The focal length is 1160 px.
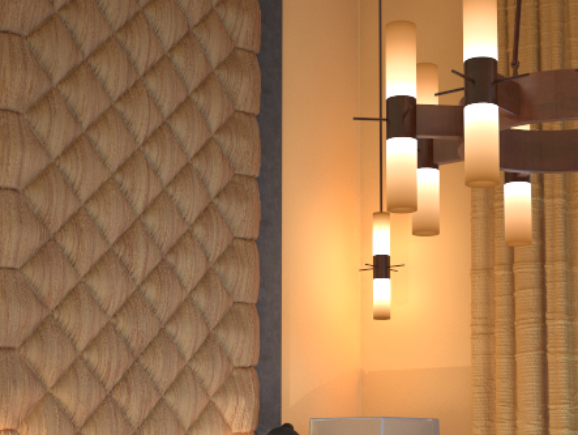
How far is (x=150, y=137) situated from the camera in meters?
4.93

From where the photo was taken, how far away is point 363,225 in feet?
20.1

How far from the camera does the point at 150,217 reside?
15.9 ft

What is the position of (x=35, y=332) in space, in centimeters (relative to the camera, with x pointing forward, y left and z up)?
(433, 94, -43)

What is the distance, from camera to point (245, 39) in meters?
5.46

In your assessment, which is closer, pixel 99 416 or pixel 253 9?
pixel 99 416

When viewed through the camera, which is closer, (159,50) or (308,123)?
(159,50)

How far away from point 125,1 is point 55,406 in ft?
5.54

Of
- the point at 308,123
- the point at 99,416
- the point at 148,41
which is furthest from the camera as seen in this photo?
the point at 308,123

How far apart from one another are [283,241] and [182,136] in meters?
0.85

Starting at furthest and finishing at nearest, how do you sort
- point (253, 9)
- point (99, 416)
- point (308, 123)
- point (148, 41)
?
point (308, 123), point (253, 9), point (148, 41), point (99, 416)

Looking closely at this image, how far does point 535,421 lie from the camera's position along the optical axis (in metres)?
5.07

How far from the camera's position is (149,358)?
473cm

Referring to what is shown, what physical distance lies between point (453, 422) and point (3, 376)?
7.74 ft

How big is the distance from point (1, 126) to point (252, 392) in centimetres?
165

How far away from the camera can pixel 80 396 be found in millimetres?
4408

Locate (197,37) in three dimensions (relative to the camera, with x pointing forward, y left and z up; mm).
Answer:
(5235, 400, 786)

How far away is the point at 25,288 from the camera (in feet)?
14.1

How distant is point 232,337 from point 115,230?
79 cm

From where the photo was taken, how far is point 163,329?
484 cm

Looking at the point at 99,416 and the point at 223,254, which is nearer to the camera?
the point at 99,416

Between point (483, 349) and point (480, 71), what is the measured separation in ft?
8.58

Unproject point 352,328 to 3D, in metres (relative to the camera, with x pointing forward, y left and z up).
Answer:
(5.98, -0.33, -0.58)
